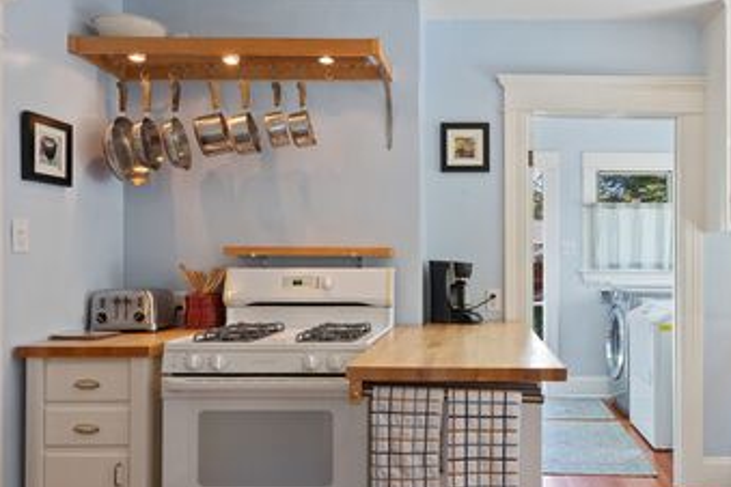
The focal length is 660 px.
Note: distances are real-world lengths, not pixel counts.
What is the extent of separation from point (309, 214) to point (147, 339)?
884 millimetres

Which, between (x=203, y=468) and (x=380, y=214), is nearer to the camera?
(x=203, y=468)

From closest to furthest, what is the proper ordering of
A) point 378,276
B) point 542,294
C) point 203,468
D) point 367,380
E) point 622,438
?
point 367,380 < point 203,468 < point 378,276 < point 622,438 < point 542,294

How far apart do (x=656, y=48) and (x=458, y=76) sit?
102cm

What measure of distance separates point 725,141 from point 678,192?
15.6 inches

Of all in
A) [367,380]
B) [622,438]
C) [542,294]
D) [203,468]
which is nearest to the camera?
[367,380]

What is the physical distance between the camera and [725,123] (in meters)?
2.80

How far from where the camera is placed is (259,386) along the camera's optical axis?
2.33 metres

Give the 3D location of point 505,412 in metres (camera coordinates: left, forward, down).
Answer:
(-0.42, 1.88, 0.50)

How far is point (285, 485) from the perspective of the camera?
7.67 feet

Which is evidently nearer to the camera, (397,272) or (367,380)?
(367,380)

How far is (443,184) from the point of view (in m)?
3.27

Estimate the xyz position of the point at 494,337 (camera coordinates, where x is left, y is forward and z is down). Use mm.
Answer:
(-518, 2535, 371)

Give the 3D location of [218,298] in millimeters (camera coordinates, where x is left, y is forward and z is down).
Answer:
(621, 3061, 245)

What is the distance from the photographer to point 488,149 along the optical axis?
322 cm

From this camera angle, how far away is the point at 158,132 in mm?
2985

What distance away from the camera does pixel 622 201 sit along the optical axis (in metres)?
5.15

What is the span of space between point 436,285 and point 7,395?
170 cm

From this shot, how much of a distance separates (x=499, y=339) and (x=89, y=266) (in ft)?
5.71

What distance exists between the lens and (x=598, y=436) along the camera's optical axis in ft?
13.2

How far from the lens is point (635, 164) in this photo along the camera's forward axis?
201 inches

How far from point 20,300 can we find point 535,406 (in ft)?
6.12
